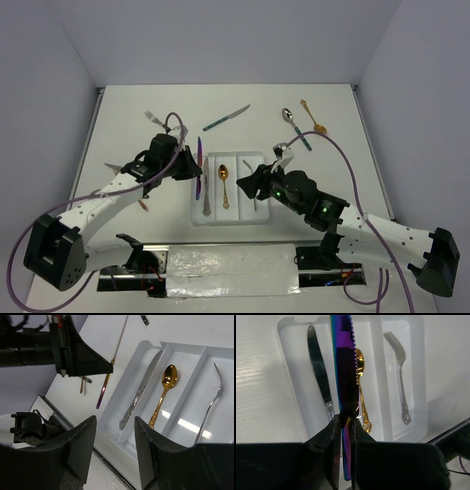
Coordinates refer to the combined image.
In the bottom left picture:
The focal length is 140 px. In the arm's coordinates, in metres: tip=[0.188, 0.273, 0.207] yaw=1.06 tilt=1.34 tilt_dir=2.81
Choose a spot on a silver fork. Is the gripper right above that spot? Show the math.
Silver fork: at (219, 392)
Where the gripper would land: (172, 441)
Offset right in the image ≈ 0.099 m
Offset up in the image ≈ 0.079 m
Image right, in the arm's axes = (cos(yaw), sin(yaw)) = (cos(1.06), sin(1.06)) = (0.489, 0.872)
Image up, in the arm's axes = (-sin(yaw), cos(yaw)) = (-0.872, 0.489)
Move = offset right × image right + offset up × image up = 0.099 × (0.489, 0.872) + 0.079 × (-0.872, 0.489) = (-0.020, 0.125) m
Target = tip + move = (0.188, 0.273) + (-0.020, 0.125) = (0.168, 0.398) m
Length of the move = √((-0.020)² + 0.125²) = 0.127 m
Lined up (within 0.02 m)? 0.127 ≥ 0.02, so no
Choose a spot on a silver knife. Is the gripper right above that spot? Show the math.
Silver knife: at (143, 387)
Where the gripper would land: (172, 441)
Offset right in the image ≈ -0.054 m
Offset up in the image ≈ 0.139 m
Image right, in the arm's axes = (cos(yaw), sin(yaw)) = (cos(1.06), sin(1.06)) = (0.489, 0.872)
Image up, in the arm's axes = (-sin(yaw), cos(yaw)) = (-0.872, 0.489)
Move = offset right × image right + offset up × image up = -0.054 × (0.489, 0.872) + 0.139 × (-0.872, 0.489) = (-0.148, 0.021) m
Target = tip + move = (0.188, 0.273) + (-0.148, 0.021) = (0.040, 0.294) m
Length of the move = √((-0.148)² + 0.021²) = 0.149 m
Lined up (within 0.02 m)? 0.149 ≥ 0.02, so no
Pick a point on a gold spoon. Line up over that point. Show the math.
Gold spoon: at (166, 388)
Where the gripper would land: (172, 441)
Offset right in the image ≈ 0.005 m (measured in the arm's xy plane; from this camera angle, the point appears left of the landing spot)
Offset up in the image ≈ 0.115 m
Image right, in the arm's axes = (cos(yaw), sin(yaw)) = (cos(1.06), sin(1.06)) = (0.489, 0.872)
Image up, in the arm's axes = (-sin(yaw), cos(yaw)) = (-0.872, 0.489)
Move = offset right × image right + offset up × image up = 0.005 × (0.489, 0.872) + 0.115 × (-0.872, 0.489) = (-0.098, 0.061) m
Target = tip + move = (0.188, 0.273) + (-0.098, 0.061) = (0.090, 0.334) m
Length of the move = √((-0.098)² + 0.061²) = 0.115 m
Lined up to begin with (within 0.02 m)? 0.115 ≥ 0.02, so no
